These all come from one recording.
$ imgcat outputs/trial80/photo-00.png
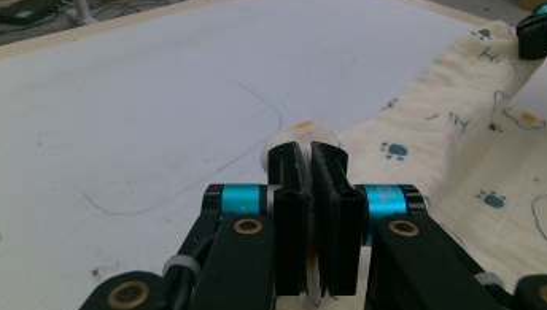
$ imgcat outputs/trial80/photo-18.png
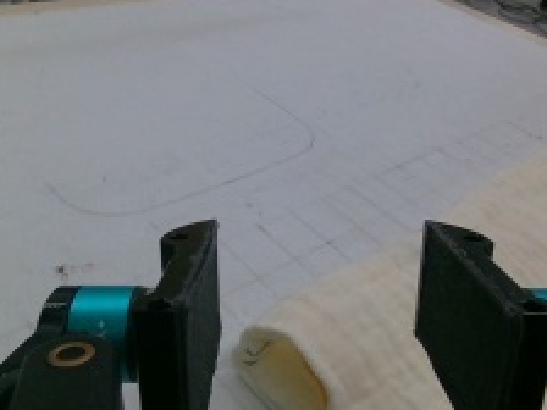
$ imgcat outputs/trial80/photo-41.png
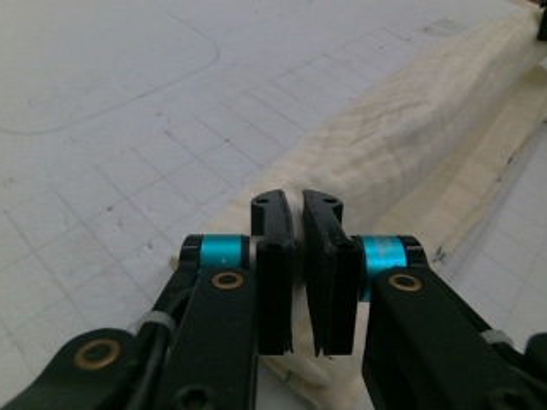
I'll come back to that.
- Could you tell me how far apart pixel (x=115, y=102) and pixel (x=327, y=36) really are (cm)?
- 16.9 cm
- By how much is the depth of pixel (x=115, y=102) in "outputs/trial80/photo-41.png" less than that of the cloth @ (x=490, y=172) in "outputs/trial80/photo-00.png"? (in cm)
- 4.0 cm
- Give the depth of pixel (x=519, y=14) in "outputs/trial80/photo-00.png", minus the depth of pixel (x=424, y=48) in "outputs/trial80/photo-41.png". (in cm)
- 212.6 cm
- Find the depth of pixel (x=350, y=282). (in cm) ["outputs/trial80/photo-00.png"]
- 8.1 cm
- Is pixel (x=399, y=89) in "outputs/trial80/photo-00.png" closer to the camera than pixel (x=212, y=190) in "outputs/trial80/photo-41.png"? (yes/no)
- no
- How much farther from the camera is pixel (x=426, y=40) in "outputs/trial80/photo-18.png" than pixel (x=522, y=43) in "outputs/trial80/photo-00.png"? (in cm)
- 22.5 cm
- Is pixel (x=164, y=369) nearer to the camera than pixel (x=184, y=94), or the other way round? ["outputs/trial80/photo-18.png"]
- pixel (x=164, y=369)
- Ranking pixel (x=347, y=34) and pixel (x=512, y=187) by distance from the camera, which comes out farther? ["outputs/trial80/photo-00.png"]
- pixel (x=347, y=34)
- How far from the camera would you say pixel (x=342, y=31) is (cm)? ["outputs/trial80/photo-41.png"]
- 29.2 cm
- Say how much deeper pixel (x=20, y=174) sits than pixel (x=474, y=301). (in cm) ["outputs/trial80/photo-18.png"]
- 15.1 cm
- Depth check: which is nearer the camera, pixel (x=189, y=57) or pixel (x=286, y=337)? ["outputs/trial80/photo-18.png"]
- pixel (x=286, y=337)
